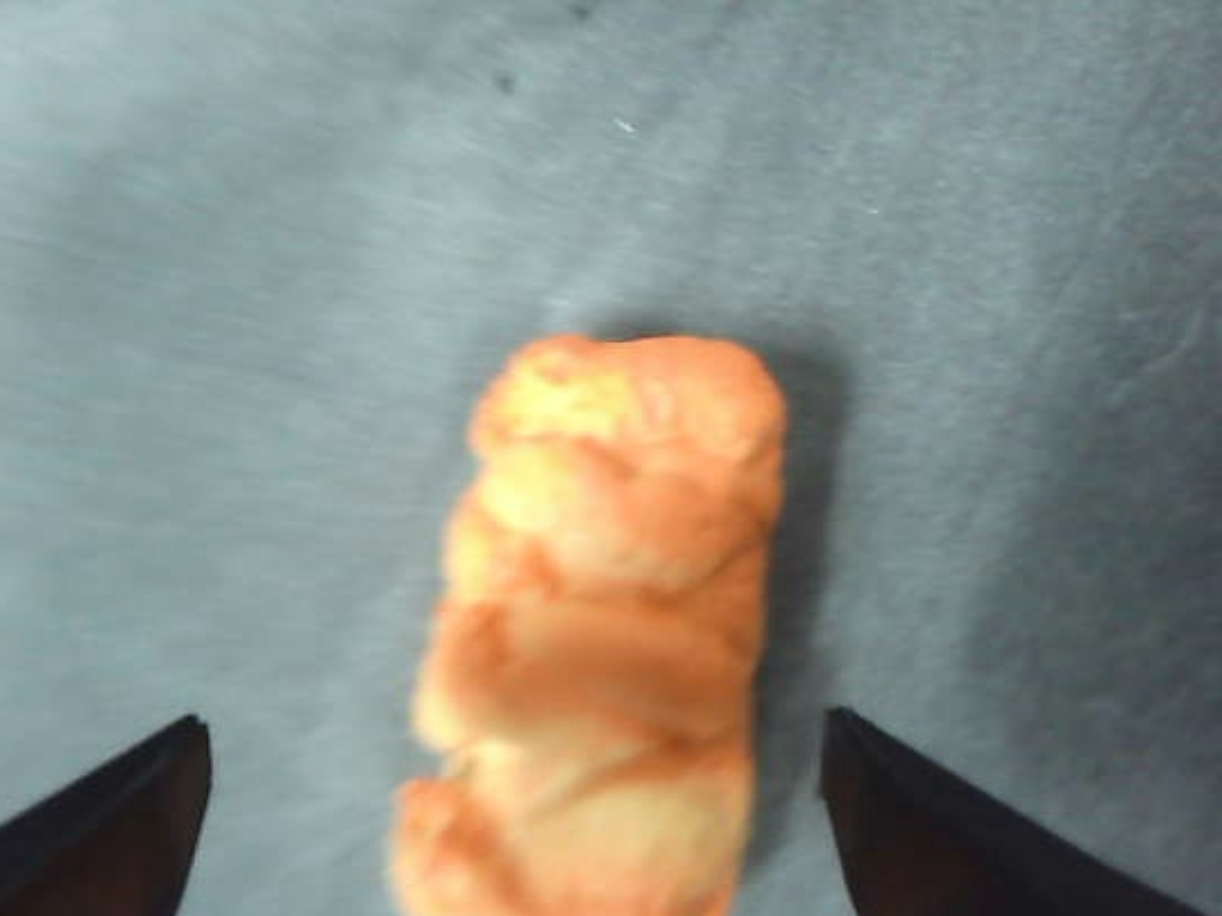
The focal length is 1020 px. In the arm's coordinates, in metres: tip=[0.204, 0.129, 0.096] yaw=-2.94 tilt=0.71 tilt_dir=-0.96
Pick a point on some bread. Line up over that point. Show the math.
Bread: at (597, 651)
Where the gripper would land: (600, 754)
Gap right in the picture ≈ -0.001 m
Gap up in the picture ≈ 0.015 m
Picture right, in the arm's axes = (cos(yaw), sin(yaw)) = (cos(-2.94), sin(-2.94)) = (-0.980, -0.200)
Picture up, in the arm's axes = (-sin(yaw), cos(yaw)) = (0.200, -0.980)
Move = gap right · picture right + gap up · picture up = -0.001 · (-0.980, -0.200) + 0.015 · (0.200, -0.980) = (0.004, -0.014) m
New position = tip + move = (0.204, 0.129) + (0.004, -0.014) = (0.208, 0.115) m
Length of the move = √(0.004² + (-0.014)²) = 0.015 m
Lined up before the move (within 0.02 m)? 0.015 < 0.02, so yes
